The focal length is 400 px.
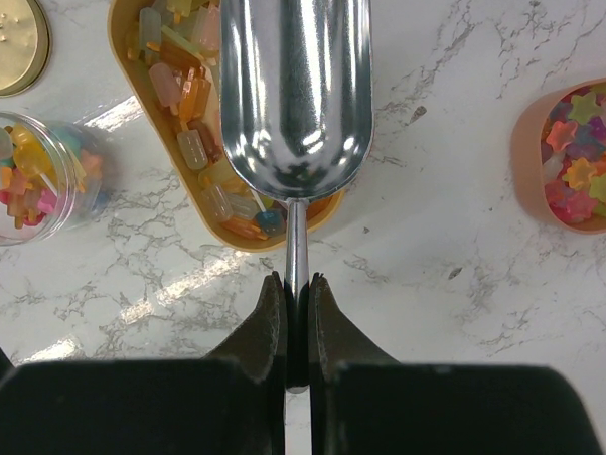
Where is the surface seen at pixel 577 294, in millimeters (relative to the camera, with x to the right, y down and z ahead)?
(227, 55, 319)

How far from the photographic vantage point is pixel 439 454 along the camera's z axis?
0.030 meters

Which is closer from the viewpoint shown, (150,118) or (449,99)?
(150,118)

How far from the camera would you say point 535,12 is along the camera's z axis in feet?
0.934

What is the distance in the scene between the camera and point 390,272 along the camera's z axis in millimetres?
314

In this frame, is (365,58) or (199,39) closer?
(365,58)

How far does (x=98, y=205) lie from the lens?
0.995 ft

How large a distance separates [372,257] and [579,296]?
0.176m

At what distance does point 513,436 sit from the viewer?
30 millimetres

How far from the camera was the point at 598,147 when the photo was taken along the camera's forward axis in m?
0.274

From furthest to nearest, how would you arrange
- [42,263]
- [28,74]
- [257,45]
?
[42,263] > [28,74] > [257,45]

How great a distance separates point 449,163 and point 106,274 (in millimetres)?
283

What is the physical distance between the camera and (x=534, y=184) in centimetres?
27.0

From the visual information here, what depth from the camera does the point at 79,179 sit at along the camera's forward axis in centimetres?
26.4

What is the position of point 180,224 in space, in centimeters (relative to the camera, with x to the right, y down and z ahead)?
(-9.5, -0.2, 30.6)

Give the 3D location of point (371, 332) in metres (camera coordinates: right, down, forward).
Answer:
(0.057, 0.087, 0.322)

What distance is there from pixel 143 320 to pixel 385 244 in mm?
204

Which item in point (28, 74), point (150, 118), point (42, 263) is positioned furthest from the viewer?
point (42, 263)

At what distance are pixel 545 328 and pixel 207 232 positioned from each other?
0.289 meters

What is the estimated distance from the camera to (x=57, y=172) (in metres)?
0.262

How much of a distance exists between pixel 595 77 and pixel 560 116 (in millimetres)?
63

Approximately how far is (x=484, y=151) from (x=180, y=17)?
23.9 centimetres

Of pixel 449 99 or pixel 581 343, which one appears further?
pixel 581 343
